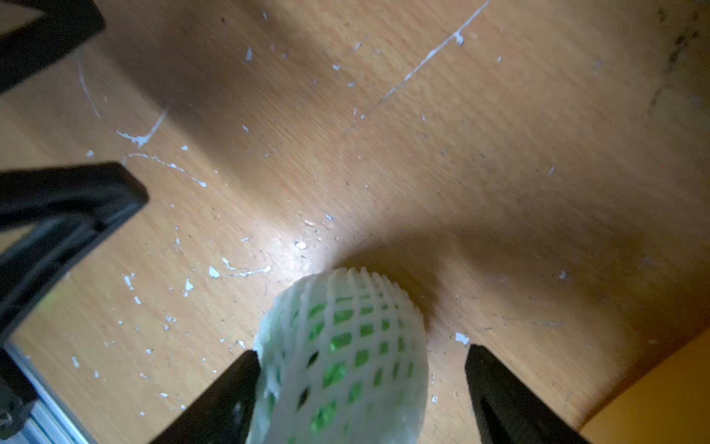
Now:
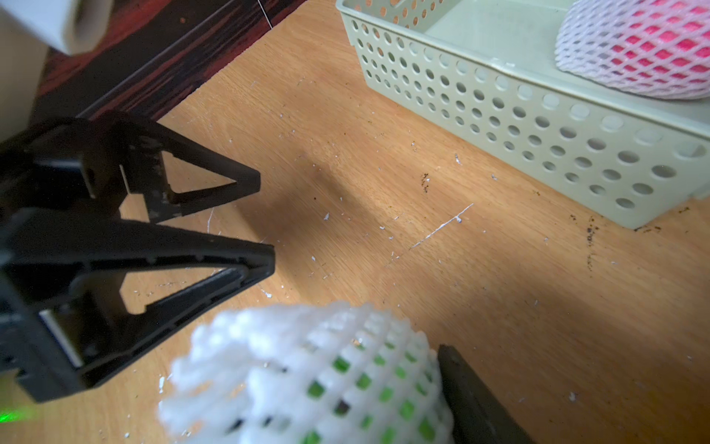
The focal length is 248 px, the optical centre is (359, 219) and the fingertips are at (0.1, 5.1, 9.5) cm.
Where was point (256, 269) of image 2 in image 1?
[104, 207]
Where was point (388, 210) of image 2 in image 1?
[343, 32]
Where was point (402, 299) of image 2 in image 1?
[371, 177]
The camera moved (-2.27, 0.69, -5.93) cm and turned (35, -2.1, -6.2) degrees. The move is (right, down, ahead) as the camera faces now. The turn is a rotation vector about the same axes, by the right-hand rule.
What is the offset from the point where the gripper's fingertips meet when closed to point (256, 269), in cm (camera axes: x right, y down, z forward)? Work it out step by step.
Same point in image 1: (104, 207)
Lens distortion: small
Corrected for the turn = (104, 207) rotated by (-35, 2.1, 6.2) degrees = (84, 339)
Shift in x = 84 - 256 = -172 px
Pixels from centre = 84 - 359 = -275 px
Depth = (focal length × move right - pixels from centre × move ahead) / shift = (248 × (-2.27) - (-275) × (-5.93)) / (-172) = (-562.96 - 1630.75) / (-172) = -2193.71 / (-172) = 12.8 cm
Right of the camera ≈ -5.3 cm
Down from the camera ≈ 2.4 cm
Offset = (right, down, depth) - fingertips = (-5.3, 2.4, 12.8) - (0.1, 5.1, 9.5) = (-5.4, -2.7, 3.3) cm
Between the fingers? no
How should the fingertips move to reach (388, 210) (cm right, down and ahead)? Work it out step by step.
Same point in image 1: (343, 32)
Lens distortion: small
Corrected for the turn = (343, 32) rotated by (-35, 2.1, 6.2) degrees = (364, 210)
Shift in x = 364 - 388 = -24 px
Pixels from centre = 364 - 359 = 5 px
Depth = (focal length × move right - pixels from centre × move ahead) / shift = (248 × (-2.27) - 5 × (-5.93)) / (-24) = (-562.96 - (-29.65)) / (-24) = -533.31 / (-24) = 22.2 cm
Right of the camera = (x - centre x) × depth / focal length = (388 - 359) × 22.2 / 248 = 2.6 cm
Down from the camera = (y - centre y) × depth / focal length = (210 - 219) × 22.2 / 248 = -0.8 cm
Offset = (right, down, depth) - fingertips = (2.6, -0.8, 22.2) - (0.1, 5.1, 9.5) = (2.5, -5.9, 12.7) cm
Between the fingers? no
